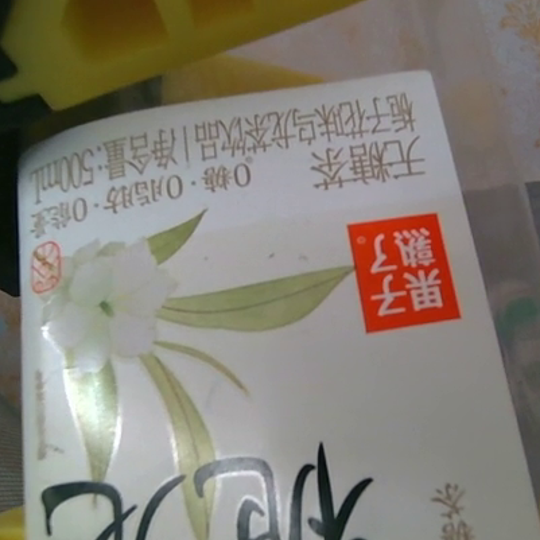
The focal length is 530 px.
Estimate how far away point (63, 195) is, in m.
0.065
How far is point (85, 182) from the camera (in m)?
0.064
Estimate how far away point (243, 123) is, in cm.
6.6
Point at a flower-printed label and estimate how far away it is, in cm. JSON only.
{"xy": [264, 400], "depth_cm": 5.6}
